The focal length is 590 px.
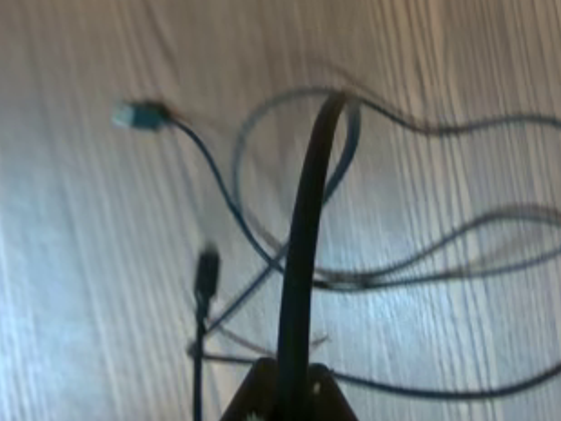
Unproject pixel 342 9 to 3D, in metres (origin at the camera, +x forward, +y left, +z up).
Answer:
(0.348, -0.037, 0.121)

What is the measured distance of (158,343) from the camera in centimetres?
37.7

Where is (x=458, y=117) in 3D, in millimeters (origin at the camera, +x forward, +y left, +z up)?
(354, -108, 57)

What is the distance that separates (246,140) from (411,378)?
18.2cm

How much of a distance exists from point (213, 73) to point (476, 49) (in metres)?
0.16

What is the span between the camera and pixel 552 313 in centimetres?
36.7

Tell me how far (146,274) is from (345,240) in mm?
126

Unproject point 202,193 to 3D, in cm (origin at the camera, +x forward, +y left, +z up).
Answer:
(36.5, 4.8, 1.1)

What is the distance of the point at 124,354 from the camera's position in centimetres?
37.9

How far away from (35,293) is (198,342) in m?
0.11

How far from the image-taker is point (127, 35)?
35.4 cm

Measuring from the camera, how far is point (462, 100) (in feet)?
1.16

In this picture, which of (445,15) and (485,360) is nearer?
(445,15)

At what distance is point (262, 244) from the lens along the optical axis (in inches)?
14.46

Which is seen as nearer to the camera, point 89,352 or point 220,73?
point 220,73

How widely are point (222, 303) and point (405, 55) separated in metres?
0.19

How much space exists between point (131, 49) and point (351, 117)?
0.14 meters

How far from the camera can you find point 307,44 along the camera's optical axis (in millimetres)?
352

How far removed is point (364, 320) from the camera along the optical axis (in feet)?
1.22

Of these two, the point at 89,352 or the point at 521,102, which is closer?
the point at 521,102

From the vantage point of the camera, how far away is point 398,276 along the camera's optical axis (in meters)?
0.37
